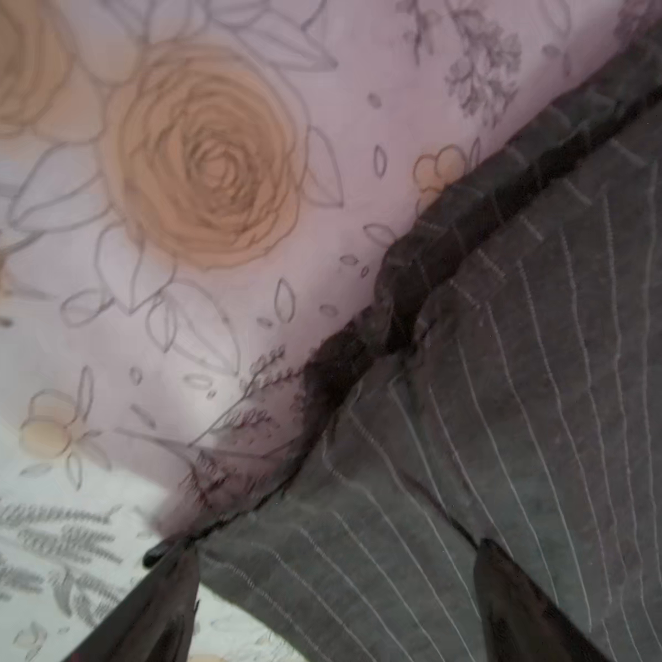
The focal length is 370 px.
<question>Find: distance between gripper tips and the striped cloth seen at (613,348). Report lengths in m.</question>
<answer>0.09 metres from the fingertips.</answer>
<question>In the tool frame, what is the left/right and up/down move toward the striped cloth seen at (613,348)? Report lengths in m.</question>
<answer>Shift 0.08 metres to the right and 0.04 metres up.</answer>
